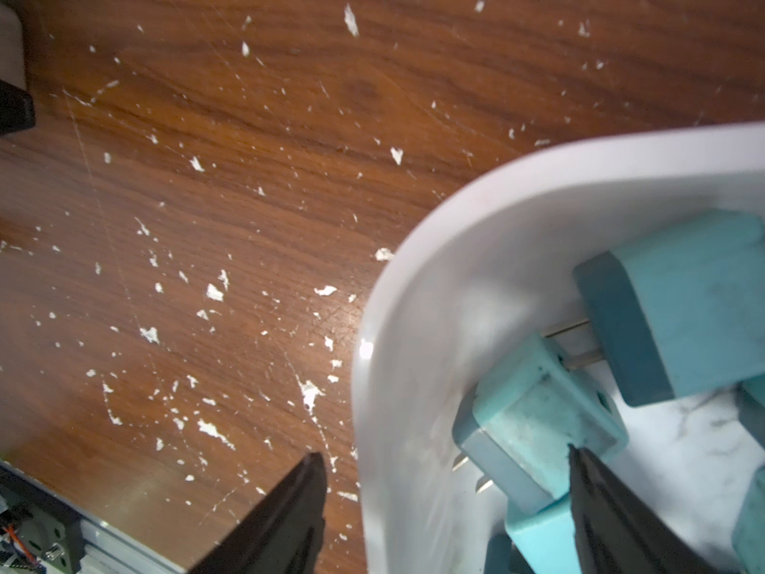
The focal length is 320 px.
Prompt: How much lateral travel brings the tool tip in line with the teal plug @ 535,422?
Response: right: 3.4 centimetres

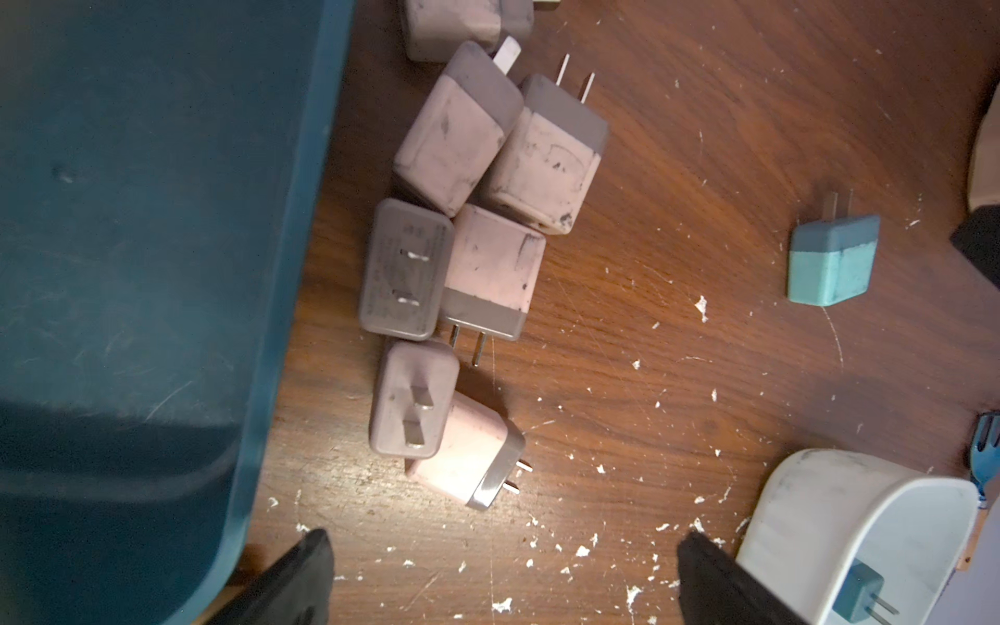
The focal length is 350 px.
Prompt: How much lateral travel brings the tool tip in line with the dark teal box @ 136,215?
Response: left: 12.9 centimetres

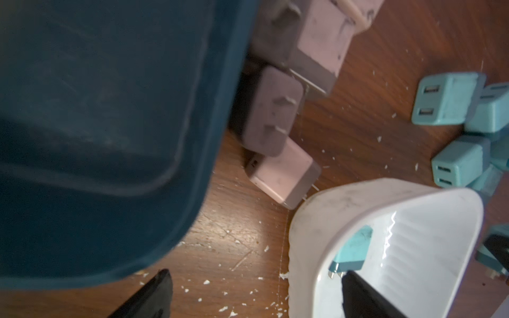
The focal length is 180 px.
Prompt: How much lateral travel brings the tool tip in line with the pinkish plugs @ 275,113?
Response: right: 1.1 centimetres

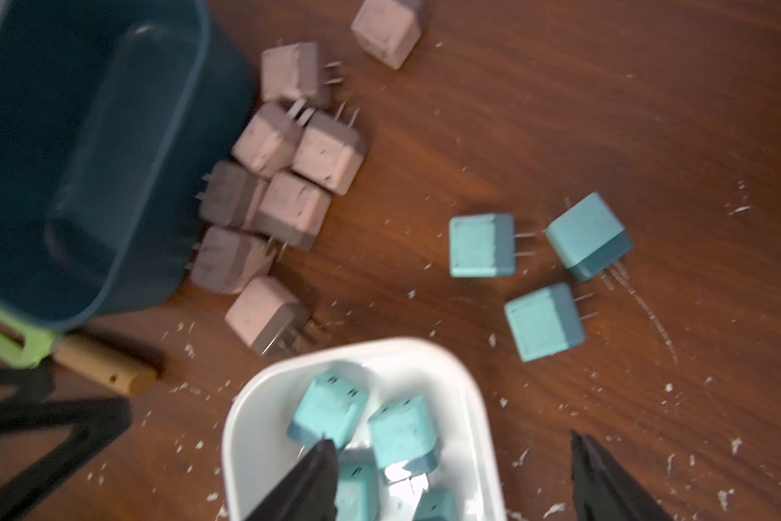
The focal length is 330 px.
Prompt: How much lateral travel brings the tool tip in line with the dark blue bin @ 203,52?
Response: left: 15.5 centimetres

